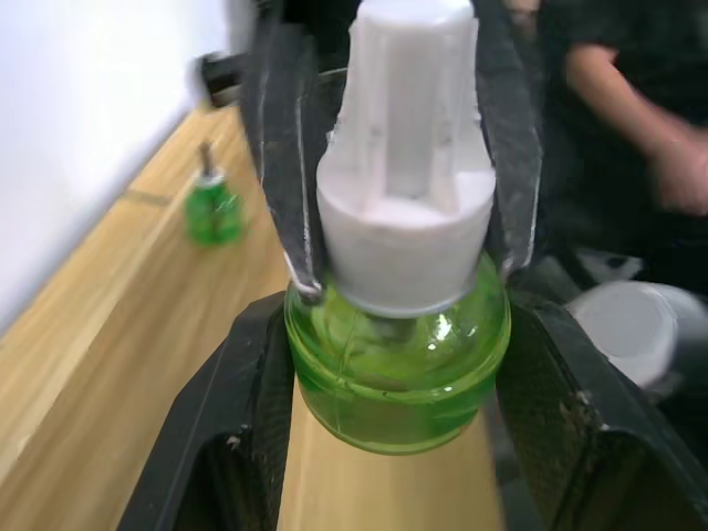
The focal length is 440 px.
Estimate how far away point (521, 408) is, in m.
0.07
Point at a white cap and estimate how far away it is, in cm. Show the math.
Pixel: (406, 179)
Opposite edges: (322, 158), (488, 158)
Apparent size = 488 - 322 = 166 px
True size ≈ 2.3 cm
Distance = focal length * true size / apparent size = 440 * 2.3 / 166 = 6.1 cm
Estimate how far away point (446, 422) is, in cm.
7.6
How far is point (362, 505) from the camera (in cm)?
21.5
